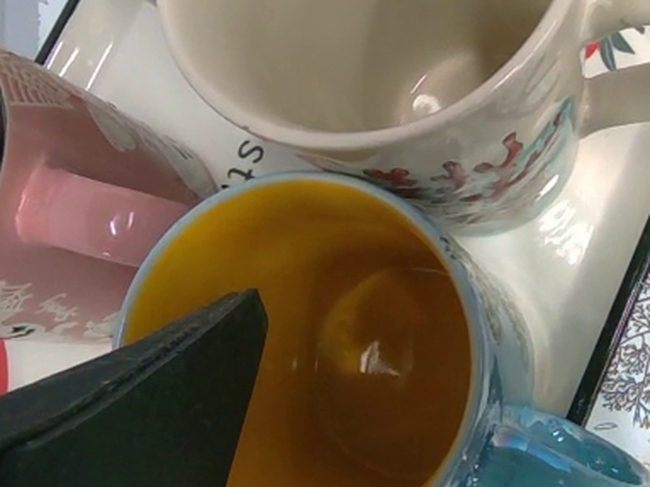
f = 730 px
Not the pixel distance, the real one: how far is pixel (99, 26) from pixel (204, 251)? 19.2 centimeters.
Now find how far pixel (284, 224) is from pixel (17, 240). 6.6 centimeters.
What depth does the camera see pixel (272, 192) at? 17.6 centimeters.
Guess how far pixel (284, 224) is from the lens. 19.8 centimeters.
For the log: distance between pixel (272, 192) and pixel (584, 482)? 9.6 centimeters.
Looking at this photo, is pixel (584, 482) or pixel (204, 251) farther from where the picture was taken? Pixel (204, 251).
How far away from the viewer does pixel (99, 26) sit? 33.9 centimeters.
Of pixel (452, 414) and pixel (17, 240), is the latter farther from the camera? No.
